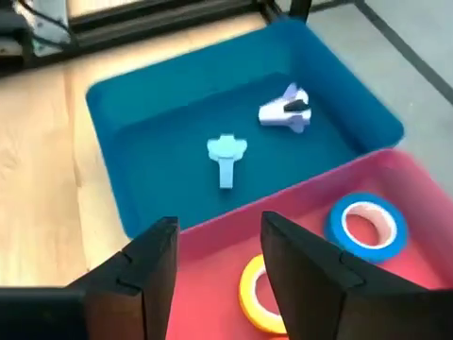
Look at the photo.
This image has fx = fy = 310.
Prompt: Up or down in my own frame, to aim at the yellow tape at x=249, y=285?
[a] down [b] up
Response: a

Prompt: If the end effector travels 49 mm straight along where it's pointed, does it stop short of the yellow tape at x=249, y=285?
[a] No [b] Yes
Response: b

Prompt: How far apart sideways are the gripper tips and the yellow tape at x=249, y=285, and in what direction?
[a] right: 37 mm [b] left: 37 mm
Response: a

